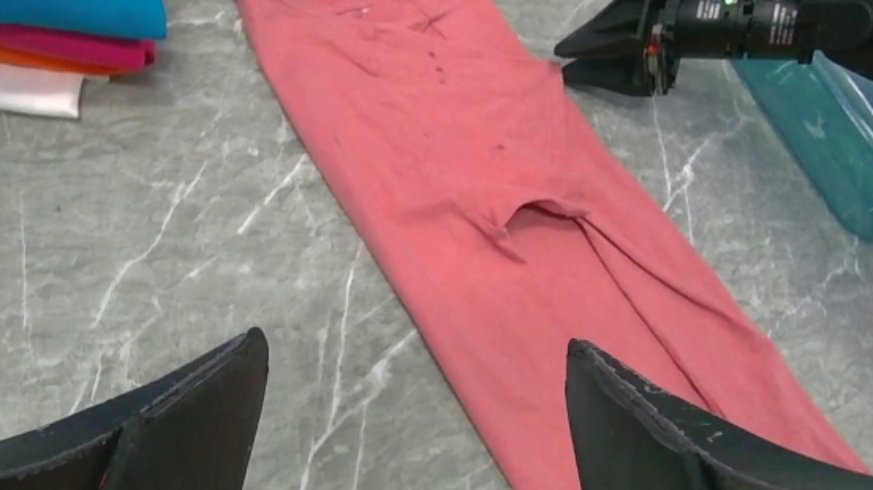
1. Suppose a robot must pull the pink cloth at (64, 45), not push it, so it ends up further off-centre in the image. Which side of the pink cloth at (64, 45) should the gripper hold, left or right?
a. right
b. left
b
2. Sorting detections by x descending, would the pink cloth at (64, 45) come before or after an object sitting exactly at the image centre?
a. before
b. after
b
